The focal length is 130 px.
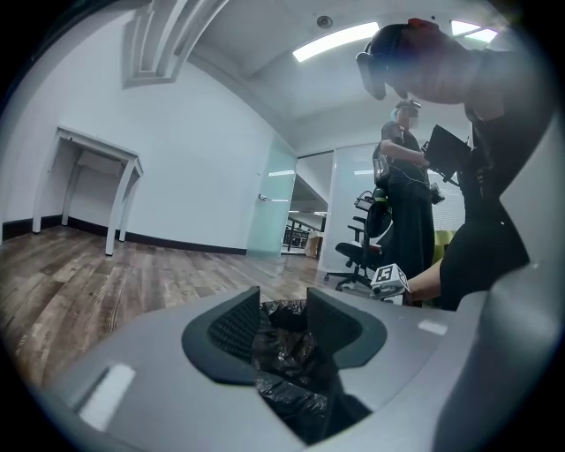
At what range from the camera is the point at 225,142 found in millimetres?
1707

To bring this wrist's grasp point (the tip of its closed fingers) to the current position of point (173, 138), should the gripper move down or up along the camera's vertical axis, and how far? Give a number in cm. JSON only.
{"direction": "up", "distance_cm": 108.5}

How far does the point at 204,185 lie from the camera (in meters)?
1.59

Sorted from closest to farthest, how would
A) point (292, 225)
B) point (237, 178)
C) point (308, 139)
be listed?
point (237, 178) → point (308, 139) → point (292, 225)

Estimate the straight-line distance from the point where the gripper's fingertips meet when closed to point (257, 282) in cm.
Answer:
107.6

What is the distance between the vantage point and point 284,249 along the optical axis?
3485mm

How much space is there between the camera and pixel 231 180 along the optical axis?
188.7 cm

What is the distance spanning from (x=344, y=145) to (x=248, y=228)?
246.4cm

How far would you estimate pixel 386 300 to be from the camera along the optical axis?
258 millimetres

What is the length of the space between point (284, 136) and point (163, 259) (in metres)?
3.07

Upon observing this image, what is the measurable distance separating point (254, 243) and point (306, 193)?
2.83 meters

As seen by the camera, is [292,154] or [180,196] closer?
[180,196]

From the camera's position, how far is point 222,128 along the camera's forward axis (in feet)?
5.35

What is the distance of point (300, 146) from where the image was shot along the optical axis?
9.557ft

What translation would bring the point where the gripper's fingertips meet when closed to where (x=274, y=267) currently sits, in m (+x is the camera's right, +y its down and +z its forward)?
(-0.087, 0.541, 1.626)

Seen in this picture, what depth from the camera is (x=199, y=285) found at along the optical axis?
733mm

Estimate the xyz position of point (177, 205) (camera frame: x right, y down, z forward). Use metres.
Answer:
(-1.246, -0.222, 1.358)

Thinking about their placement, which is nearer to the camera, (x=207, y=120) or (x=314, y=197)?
(x=207, y=120)

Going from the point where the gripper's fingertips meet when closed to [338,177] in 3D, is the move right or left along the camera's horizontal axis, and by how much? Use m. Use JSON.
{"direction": "right", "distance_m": 1.084}

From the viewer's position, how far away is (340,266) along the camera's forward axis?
2.07 m

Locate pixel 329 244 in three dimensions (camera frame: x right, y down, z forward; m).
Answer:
(0.855, 0.357, 2.241)

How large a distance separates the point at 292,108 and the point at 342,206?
97.61 inches

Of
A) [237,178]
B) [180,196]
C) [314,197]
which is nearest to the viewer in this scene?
[180,196]

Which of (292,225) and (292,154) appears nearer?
(292,154)

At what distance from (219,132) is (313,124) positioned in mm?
2267

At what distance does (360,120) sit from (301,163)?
1.79 metres

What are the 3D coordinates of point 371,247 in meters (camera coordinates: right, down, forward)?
(0.949, 0.252, 1.234)
